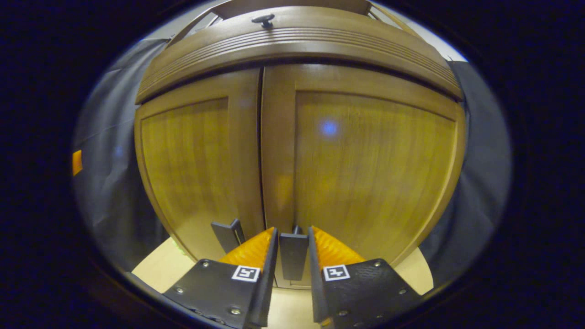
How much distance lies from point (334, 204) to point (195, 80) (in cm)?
23.9

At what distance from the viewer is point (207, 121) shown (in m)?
0.135

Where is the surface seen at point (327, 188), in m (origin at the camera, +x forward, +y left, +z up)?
(0.150, -0.036, -0.024)

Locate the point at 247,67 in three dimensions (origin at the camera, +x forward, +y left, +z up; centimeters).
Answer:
(11.2, 4.7, 11.7)

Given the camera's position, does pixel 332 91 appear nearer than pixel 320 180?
Yes

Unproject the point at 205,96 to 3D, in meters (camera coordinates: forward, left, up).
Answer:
(0.125, 0.099, 0.092)

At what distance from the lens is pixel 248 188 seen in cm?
15.9

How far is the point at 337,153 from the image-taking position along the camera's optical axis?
0.135 metres

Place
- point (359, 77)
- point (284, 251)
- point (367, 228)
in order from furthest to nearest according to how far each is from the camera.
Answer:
point (367, 228), point (284, 251), point (359, 77)

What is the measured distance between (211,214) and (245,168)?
0.352 ft

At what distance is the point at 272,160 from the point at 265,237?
0.280 ft

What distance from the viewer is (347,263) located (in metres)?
0.070

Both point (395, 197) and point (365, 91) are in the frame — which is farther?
point (395, 197)

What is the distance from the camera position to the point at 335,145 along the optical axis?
0.132 metres

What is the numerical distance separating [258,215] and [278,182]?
0.061 metres

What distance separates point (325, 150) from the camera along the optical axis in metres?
0.135

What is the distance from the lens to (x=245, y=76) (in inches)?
4.56

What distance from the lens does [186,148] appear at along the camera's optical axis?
0.491ft

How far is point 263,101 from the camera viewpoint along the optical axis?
12.4 cm

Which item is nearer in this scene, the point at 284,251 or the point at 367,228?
the point at 284,251

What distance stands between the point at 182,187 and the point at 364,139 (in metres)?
0.247

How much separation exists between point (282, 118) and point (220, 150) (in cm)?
7.9

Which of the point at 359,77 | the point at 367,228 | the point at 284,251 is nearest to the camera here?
the point at 359,77
